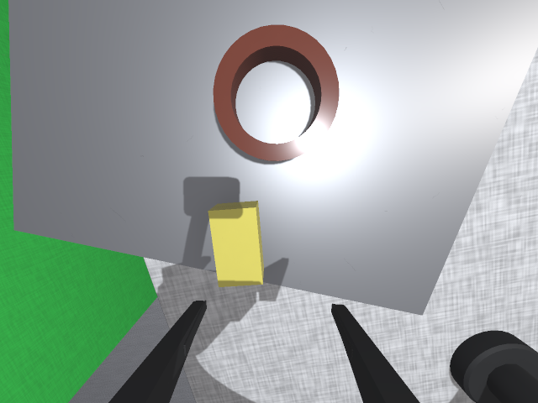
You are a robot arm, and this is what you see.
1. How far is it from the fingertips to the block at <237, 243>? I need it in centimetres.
7.9 cm
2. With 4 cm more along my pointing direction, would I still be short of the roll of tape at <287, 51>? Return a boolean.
True
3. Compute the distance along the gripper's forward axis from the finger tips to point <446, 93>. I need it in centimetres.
10.8 cm
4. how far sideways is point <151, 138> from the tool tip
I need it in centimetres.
Left: 11.8 cm
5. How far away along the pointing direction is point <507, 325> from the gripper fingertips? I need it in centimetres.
10.5 cm
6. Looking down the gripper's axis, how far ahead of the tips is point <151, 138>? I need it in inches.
4.2 in
